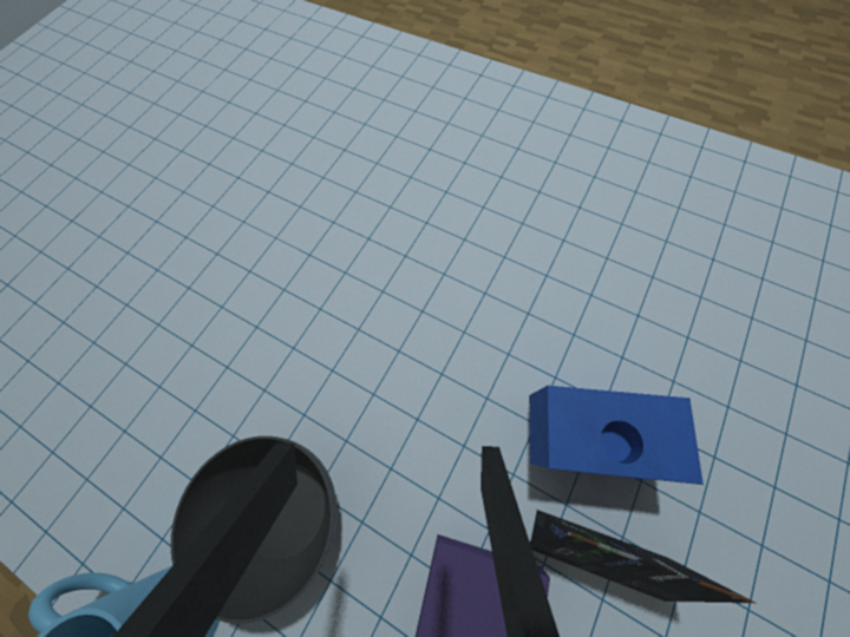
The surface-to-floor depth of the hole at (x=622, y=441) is 1.7 cm.
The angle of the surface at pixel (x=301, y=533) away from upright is 90°.
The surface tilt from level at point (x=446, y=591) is 0°.
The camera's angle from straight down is 20°.
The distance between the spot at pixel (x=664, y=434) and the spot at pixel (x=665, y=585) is 9.5 cm.
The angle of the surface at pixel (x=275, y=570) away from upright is 35°.
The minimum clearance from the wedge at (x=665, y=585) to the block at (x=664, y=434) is 3.4 cm.
